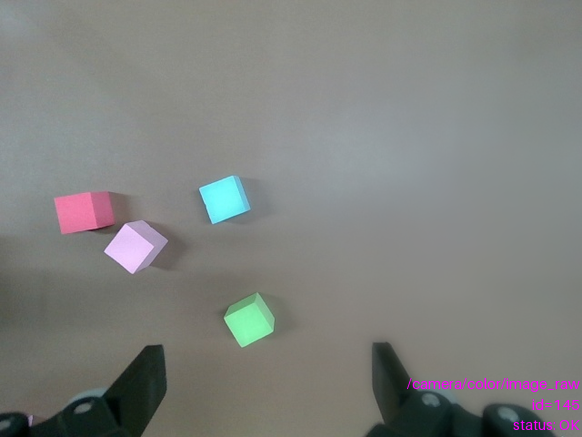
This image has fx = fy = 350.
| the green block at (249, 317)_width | 7.4 cm |
